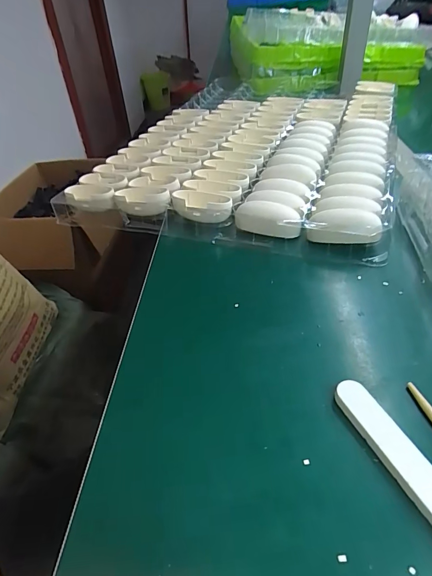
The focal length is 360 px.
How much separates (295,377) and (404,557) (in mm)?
109

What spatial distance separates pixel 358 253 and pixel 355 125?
1.012 feet

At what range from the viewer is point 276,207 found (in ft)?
1.221

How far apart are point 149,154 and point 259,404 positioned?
400mm

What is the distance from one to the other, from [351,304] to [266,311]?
2.77 inches

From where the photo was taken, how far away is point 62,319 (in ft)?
3.641

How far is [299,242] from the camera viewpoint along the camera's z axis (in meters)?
0.375

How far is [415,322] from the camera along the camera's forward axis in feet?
0.939

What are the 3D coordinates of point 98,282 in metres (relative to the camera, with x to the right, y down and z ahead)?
(-0.412, -0.020, 1.267)

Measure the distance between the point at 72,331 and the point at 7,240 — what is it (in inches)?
13.84

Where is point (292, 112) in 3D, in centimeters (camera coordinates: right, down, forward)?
(13.1, -30.1, 62.3)

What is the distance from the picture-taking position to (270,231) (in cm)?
37.4

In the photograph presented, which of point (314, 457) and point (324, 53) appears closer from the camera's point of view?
point (314, 457)

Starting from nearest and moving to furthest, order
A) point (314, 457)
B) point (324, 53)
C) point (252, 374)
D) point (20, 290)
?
point (314, 457) < point (252, 374) < point (324, 53) < point (20, 290)

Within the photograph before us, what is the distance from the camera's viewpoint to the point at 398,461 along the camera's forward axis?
0.196 m

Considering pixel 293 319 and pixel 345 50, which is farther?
pixel 345 50

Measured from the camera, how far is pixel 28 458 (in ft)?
2.663

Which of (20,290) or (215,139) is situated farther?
(20,290)

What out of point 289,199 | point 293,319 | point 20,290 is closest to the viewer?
point 293,319

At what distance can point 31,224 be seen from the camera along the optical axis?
1.102m

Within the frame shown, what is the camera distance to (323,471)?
0.664 feet

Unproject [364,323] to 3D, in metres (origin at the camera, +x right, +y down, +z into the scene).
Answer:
(0.116, 0.028, 0.284)

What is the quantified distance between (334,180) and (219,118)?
29.1cm
